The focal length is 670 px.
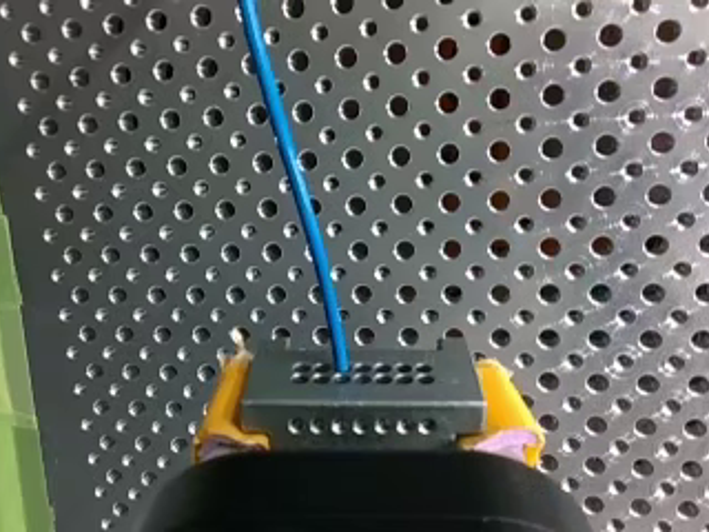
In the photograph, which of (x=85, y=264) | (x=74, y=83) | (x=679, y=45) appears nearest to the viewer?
(x=679, y=45)

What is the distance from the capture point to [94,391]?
34.1cm

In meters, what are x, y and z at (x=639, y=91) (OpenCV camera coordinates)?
(0.107, -0.066, 0.255)

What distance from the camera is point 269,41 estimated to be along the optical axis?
27.7 cm

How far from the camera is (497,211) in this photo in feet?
0.910

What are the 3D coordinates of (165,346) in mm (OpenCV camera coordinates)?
(-93, 40, 326)

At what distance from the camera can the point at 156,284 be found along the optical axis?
0.318m

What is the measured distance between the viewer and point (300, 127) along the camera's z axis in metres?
0.284

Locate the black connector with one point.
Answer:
(362, 400)

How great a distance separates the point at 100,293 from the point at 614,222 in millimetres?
237

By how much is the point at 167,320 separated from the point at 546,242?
0.179 metres

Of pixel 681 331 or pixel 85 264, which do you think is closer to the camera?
pixel 681 331

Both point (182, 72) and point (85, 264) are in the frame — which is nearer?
point (182, 72)

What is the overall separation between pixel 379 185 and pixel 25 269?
182 millimetres

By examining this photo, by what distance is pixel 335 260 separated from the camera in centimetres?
29.7

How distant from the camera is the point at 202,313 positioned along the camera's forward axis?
31.7 centimetres

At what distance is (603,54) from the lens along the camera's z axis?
0.834ft

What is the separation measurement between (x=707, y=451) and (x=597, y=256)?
0.100m
